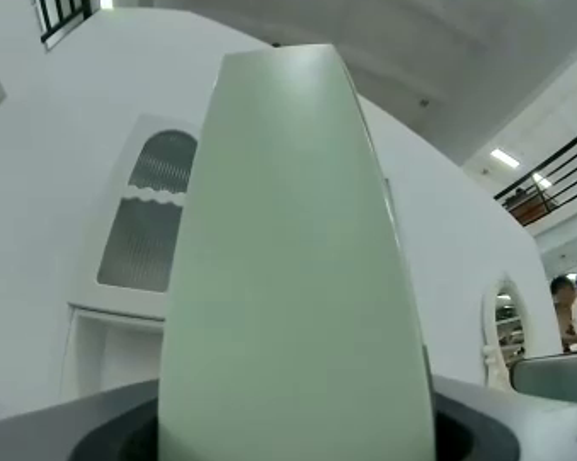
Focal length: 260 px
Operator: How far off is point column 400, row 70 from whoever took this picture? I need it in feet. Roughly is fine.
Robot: approximately 13 ft
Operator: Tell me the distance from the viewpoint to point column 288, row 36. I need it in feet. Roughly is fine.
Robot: approximately 12 ft
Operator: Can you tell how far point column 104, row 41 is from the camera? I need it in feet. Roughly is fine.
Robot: approximately 4 ft
